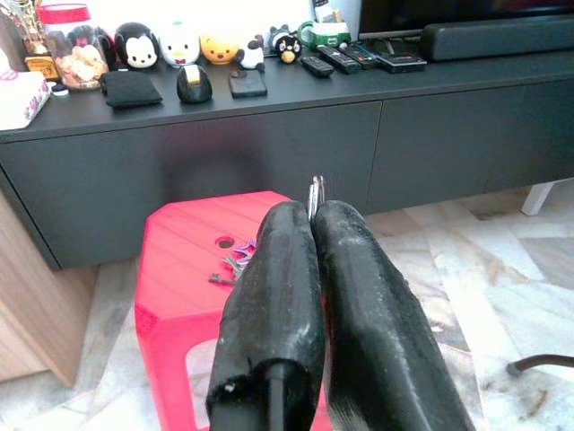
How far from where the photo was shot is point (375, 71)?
89.3cm

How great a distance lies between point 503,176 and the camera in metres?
1.027

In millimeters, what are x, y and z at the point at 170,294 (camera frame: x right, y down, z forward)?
(-160, 118, 500)

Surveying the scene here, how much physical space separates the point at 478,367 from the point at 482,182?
0.492 metres

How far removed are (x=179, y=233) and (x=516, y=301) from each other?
95.5cm

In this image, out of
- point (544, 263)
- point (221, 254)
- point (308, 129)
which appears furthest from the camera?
point (544, 263)

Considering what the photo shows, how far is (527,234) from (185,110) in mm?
1186

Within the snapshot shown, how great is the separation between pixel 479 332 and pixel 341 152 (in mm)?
604

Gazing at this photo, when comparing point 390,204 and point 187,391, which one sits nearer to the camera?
point 187,391

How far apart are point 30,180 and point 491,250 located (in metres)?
1.276

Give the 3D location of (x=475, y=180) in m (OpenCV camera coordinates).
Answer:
(0.529, -0.080, 1.006)

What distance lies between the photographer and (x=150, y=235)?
0.595 metres

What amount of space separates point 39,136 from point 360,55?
2.490 ft

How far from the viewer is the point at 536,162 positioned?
1026mm

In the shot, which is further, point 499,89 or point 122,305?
point 122,305

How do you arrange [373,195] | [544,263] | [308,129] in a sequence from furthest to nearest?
[544,263] > [373,195] > [308,129]

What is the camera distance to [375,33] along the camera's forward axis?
3.182ft

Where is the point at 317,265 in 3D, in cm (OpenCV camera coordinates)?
(0.6, 1.0, 6.7)

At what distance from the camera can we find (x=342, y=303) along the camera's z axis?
6.0 centimetres

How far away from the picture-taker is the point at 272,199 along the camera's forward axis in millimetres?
673

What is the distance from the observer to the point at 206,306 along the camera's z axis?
484mm

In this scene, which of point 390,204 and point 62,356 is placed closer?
point 62,356

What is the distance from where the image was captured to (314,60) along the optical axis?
35.94 inches
